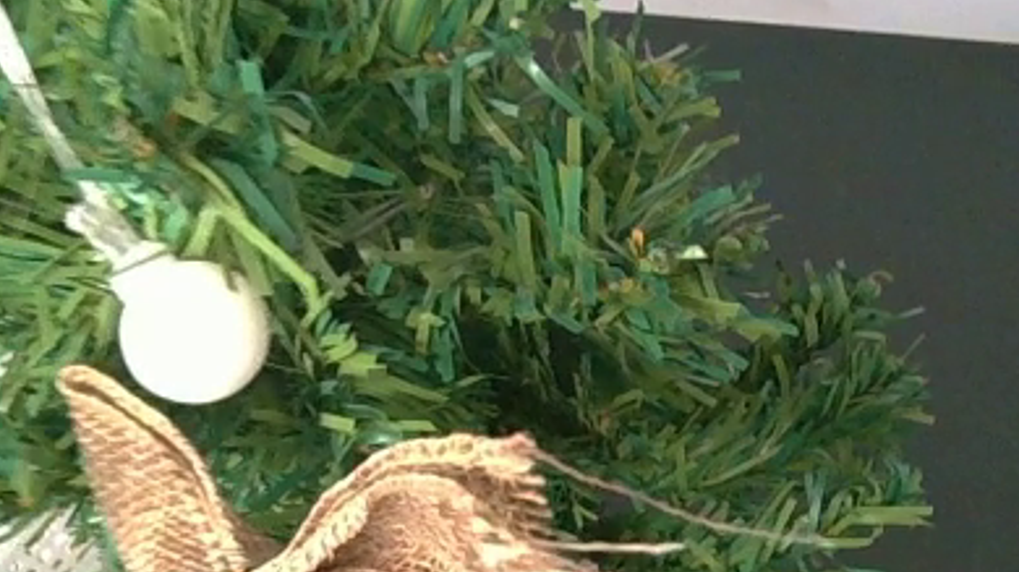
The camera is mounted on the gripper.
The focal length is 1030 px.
> Which way must the tree move to reach the small white round bauble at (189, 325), left or right?
left
> Is the small white round bauble narrow enough to fit between the fingers when they open to 30 millimeters?
yes
> For a robot that picked up the brown burlap ornament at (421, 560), which way would it carry it to reach the small white round bauble, left or right in the frame?
left
> To get the small white round bauble to the brown burlap ornament, which way does it have to go in the frame: down or up?
down
> Which way in the image, up or down, should the robot move the brown burlap ornament to put it at the tree?
up
